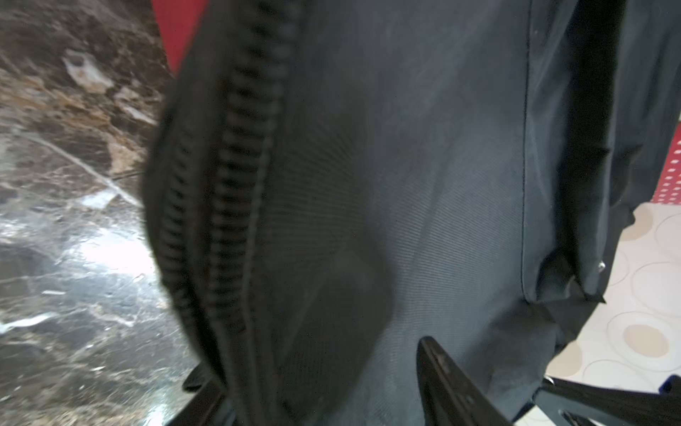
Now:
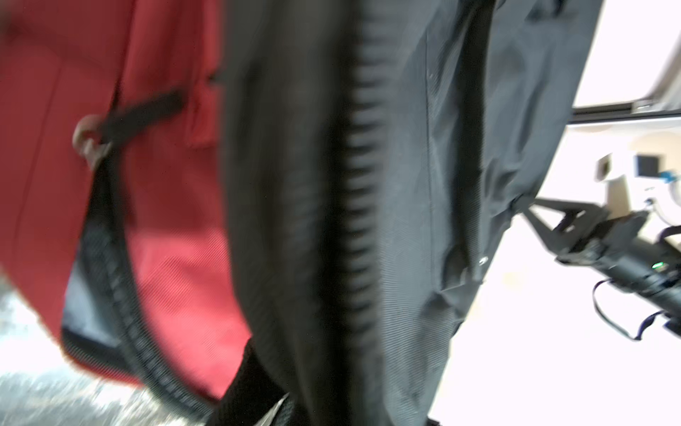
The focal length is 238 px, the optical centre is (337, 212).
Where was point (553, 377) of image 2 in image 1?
out of view
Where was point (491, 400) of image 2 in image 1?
out of view
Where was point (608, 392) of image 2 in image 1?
out of view
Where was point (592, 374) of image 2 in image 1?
out of view
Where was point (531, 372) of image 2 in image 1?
out of view
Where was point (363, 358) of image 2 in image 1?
moved
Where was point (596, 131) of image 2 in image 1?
out of view
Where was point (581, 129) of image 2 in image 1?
out of view
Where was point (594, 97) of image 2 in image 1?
out of view
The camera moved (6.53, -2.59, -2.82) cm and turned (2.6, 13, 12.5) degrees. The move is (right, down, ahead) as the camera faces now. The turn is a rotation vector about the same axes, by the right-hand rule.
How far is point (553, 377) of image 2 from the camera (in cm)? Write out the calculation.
Same point in image 1: out of view, so can't triangulate
Depth: about 57.5 cm
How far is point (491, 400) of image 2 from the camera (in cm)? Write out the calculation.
Same point in image 1: out of view, so can't triangulate
Depth: about 63.5 cm
